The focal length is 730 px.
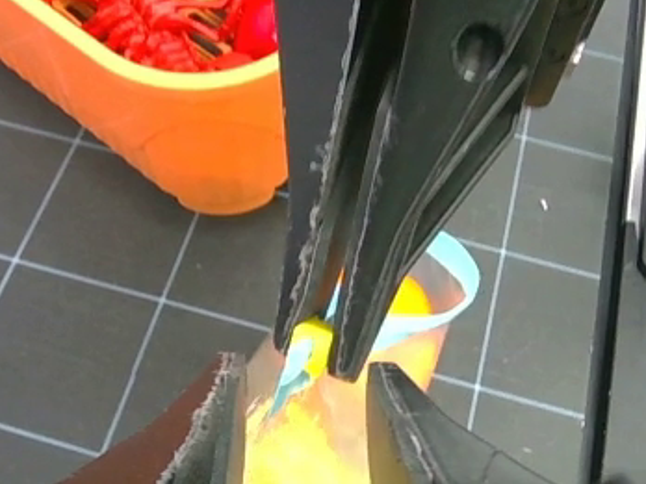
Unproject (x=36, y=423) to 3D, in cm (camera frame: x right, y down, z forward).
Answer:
(-17.8, 11.3, 44.6)

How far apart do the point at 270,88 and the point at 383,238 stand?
259 millimetres

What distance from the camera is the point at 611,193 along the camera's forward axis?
0.55 m

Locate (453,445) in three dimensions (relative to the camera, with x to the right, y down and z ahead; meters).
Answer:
(0.017, 0.027, 0.095)

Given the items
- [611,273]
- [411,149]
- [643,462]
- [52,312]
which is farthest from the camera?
[611,273]

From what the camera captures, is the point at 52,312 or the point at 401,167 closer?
the point at 401,167

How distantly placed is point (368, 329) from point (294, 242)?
0.03m

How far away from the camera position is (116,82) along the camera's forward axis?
380 mm

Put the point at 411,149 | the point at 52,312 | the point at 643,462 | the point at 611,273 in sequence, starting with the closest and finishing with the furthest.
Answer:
the point at 411,149 < the point at 643,462 < the point at 52,312 < the point at 611,273

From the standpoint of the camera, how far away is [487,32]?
4.75 inches

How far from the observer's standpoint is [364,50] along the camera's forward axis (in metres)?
0.13

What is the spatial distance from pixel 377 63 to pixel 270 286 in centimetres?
36.7

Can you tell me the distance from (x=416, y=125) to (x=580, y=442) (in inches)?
15.21

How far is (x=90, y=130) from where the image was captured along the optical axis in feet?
1.71

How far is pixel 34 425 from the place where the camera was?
44.5 centimetres

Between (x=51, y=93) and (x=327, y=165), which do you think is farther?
(x=51, y=93)

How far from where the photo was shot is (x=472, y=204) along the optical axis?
0.54m

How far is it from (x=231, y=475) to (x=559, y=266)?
437mm

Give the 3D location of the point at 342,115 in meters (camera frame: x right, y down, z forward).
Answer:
(0.004, -0.023, 0.136)

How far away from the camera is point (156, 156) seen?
455 millimetres

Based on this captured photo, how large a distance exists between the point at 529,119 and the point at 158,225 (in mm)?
297

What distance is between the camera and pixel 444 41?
0.400 feet
